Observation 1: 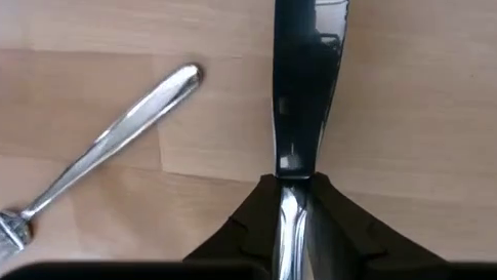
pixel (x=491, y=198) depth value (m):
0.107
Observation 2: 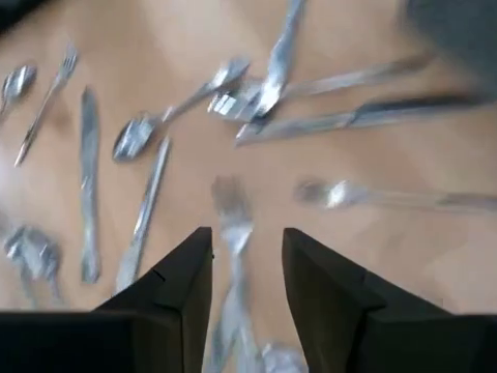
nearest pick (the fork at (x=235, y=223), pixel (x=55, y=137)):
fork at (x=235, y=223)
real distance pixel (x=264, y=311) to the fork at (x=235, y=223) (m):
0.083
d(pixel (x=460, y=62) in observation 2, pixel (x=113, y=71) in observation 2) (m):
0.364
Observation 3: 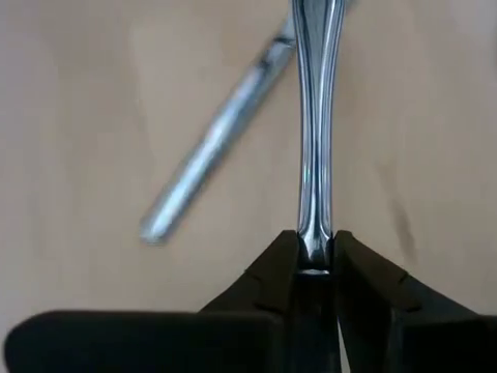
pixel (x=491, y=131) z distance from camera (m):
0.132
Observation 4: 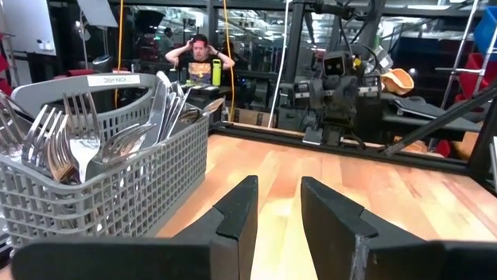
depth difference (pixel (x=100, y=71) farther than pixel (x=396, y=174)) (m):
1.281
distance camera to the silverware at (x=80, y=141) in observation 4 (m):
0.239
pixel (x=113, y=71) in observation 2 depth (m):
0.397
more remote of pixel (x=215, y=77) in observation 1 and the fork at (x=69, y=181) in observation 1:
fork at (x=69, y=181) in observation 1
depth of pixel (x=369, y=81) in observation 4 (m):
0.528
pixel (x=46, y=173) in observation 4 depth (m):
0.202
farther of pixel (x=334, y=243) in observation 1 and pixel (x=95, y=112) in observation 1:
pixel (x=95, y=112) in observation 1
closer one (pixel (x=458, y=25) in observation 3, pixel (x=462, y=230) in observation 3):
pixel (x=462, y=230) in observation 3
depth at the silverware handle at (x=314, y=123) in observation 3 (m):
0.109
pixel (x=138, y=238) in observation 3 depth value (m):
0.160
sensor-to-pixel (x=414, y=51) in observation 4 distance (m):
2.998
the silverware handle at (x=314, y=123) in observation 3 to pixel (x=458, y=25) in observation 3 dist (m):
0.100
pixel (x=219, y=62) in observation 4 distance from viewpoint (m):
2.699
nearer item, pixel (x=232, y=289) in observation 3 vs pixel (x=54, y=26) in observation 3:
pixel (x=232, y=289) in observation 3
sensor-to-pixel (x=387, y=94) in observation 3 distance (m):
0.148
